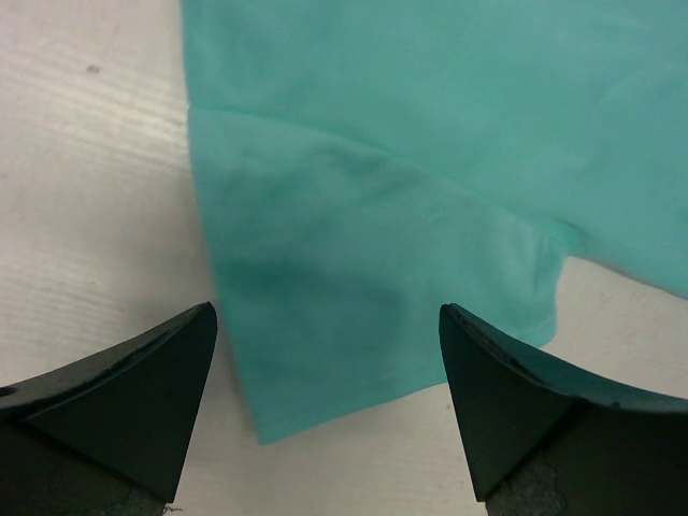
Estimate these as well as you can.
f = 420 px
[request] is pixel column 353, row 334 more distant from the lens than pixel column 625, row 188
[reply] nope
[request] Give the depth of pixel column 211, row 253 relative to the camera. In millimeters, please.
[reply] roughly 165 mm
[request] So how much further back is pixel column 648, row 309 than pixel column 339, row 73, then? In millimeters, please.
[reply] roughly 78 mm
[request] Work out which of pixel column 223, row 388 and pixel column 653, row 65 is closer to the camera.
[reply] pixel column 223, row 388
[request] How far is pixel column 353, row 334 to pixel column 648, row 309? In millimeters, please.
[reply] roughly 186 mm
